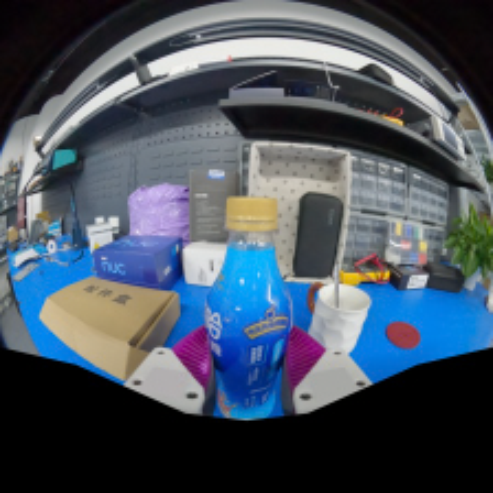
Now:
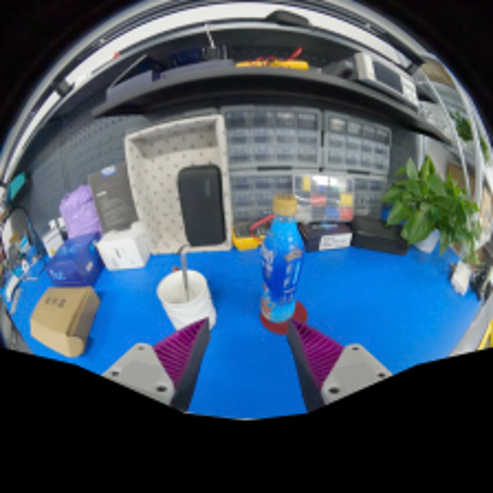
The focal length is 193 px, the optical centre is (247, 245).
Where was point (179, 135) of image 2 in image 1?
[300, 161]
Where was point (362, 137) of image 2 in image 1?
[431, 192]
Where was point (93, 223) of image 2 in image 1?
[177, 226]
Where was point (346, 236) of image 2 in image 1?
[425, 277]
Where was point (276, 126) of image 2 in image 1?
[376, 174]
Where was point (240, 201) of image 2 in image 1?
hidden
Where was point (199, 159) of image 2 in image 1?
[316, 190]
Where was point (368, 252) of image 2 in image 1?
[438, 291]
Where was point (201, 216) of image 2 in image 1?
[317, 244]
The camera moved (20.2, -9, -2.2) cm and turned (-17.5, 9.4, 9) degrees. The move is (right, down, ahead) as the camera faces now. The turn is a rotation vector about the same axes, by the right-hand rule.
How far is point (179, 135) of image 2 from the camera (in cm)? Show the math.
Match in image 1: (300, 161)
Lens distortion: too large to triangulate
Estimated depth ≈ 42.3 cm
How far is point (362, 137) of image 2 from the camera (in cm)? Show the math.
Match in image 1: (431, 192)
Lens distortion: too large to triangulate
Estimated depth ≈ 45.4 cm
